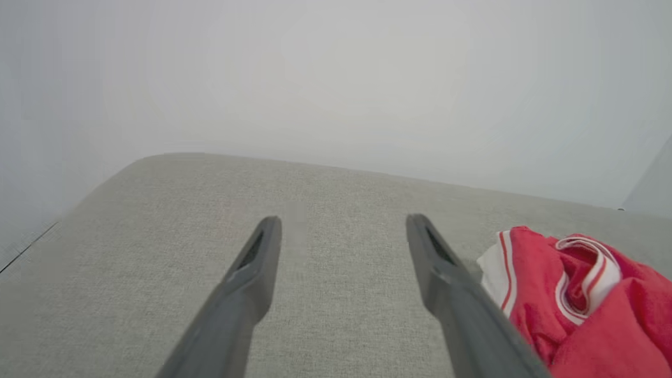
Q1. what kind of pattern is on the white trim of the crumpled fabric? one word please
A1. striped

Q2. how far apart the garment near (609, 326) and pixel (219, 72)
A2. It's about 23.7 inches.

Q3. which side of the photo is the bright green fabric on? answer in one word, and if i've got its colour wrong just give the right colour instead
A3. red

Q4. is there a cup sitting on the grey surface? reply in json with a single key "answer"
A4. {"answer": "no"}

